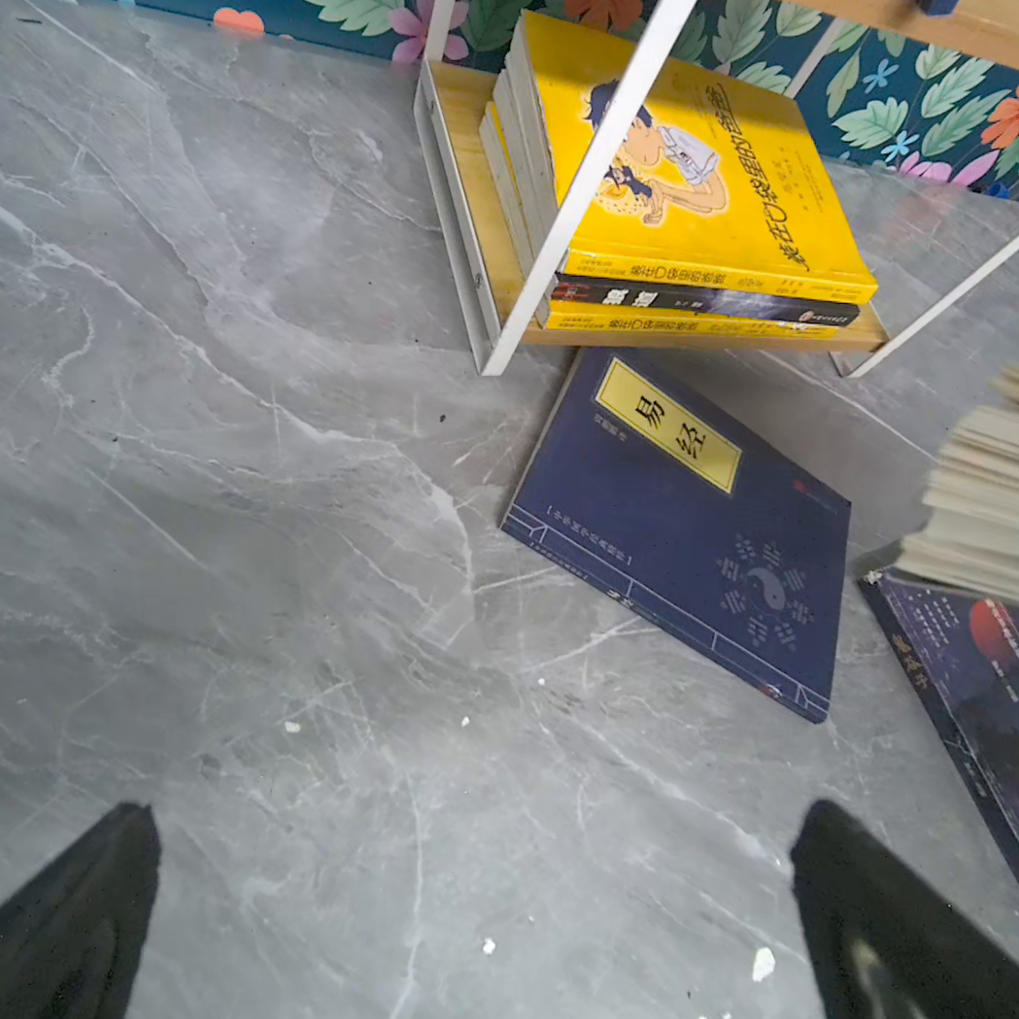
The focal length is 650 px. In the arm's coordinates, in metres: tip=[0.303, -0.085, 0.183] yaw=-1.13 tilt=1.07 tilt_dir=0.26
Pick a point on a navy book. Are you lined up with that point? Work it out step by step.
Navy book: at (657, 503)
Spot straight below the gripper: (321, 894)
Error right in the picture ~ 0.154 m
Error up in the picture ~ 0.165 m
Picture right, in the arm's axes = (cos(yaw), sin(yaw)) = (cos(-1.13), sin(-1.13)) = (0.427, -0.904)
Picture up, in the arm's axes = (-sin(yaw), cos(yaw)) = (0.904, 0.427)
Move = error right * picture right + error up * picture up = 0.154 * (0.427, -0.904) + 0.165 * (0.904, 0.427) = (0.215, -0.069) m
Target = tip + move = (0.303, -0.085) + (0.215, -0.069) = (0.518, -0.154) m
Distance to move = sqrt(0.215**2 + (-0.069)**2) = 0.226 m
Lined up (within 0.02 m)? 0.226 >= 0.02, so no
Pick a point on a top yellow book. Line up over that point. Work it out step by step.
Top yellow book: at (715, 208)
Spot straight below the gripper: (321, 894)
Error right in the picture ~ 0.169 m
Error up in the picture ~ 0.302 m
Picture right, in the arm's axes = (cos(yaw), sin(yaw)) = (cos(-1.13), sin(-1.13)) = (0.427, -0.904)
Picture up, in the arm's axes = (-sin(yaw), cos(yaw)) = (0.904, 0.427)
Move = error right * picture right + error up * picture up = 0.169 * (0.427, -0.904) + 0.302 * (0.904, 0.427) = (0.345, -0.024) m
Target = tip + move = (0.303, -0.085) + (0.345, -0.024) = (0.648, -0.109) m
Distance to move = sqrt(0.345**2 + (-0.024)**2) = 0.346 m
Lined up before the move (within 0.02 m)? 0.346 >= 0.02, so no
